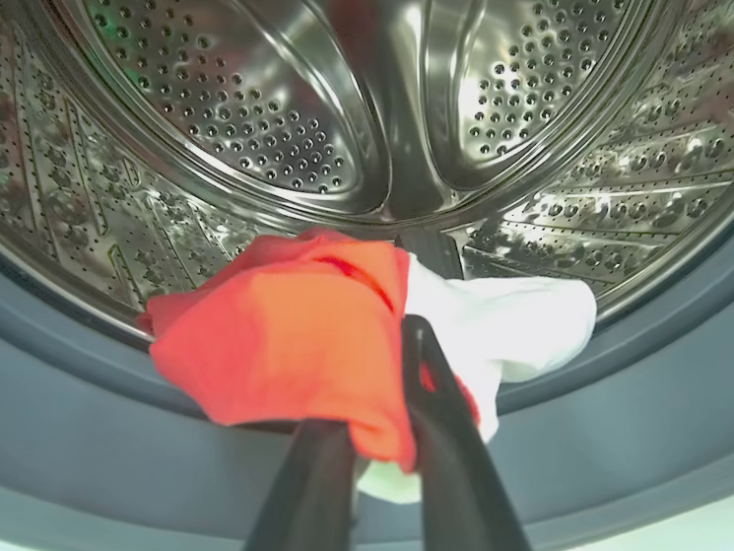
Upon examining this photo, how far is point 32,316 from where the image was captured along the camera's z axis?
8.07 inches

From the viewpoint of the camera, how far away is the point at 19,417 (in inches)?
6.96

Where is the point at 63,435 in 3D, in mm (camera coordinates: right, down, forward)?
(-112, 59, 182)

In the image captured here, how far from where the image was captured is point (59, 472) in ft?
0.565

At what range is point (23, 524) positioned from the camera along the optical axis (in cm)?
16.2

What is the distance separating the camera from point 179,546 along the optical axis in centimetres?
17.7

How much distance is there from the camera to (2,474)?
0.160 m

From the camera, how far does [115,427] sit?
7.70 inches

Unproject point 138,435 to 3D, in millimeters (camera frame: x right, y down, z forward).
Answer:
(-91, 64, 197)

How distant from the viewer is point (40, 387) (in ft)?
0.625

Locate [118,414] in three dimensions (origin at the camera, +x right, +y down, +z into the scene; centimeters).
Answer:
(-10.0, 5.7, 20.0)

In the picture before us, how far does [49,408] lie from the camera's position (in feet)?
0.612
